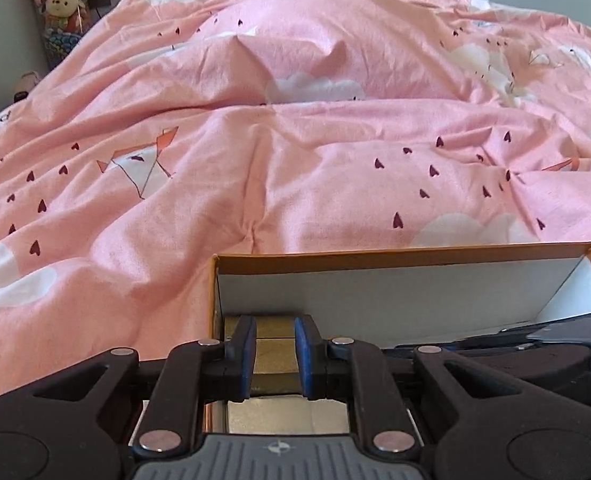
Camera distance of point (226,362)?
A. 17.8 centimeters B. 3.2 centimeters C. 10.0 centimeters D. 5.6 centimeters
C
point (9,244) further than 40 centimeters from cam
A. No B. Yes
A
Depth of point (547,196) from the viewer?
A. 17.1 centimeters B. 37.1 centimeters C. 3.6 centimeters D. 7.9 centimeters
B
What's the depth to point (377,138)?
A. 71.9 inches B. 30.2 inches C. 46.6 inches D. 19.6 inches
D
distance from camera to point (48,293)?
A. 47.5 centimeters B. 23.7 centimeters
B
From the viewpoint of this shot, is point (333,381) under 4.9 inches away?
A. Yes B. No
A
